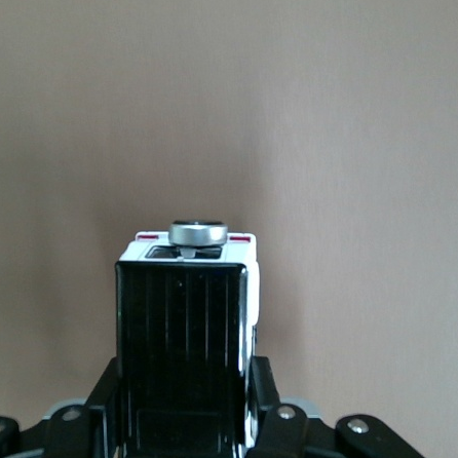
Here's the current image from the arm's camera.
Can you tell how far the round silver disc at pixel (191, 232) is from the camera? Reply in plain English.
It's 129 mm away.
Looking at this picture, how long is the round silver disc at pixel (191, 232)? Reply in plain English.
20 mm end to end.
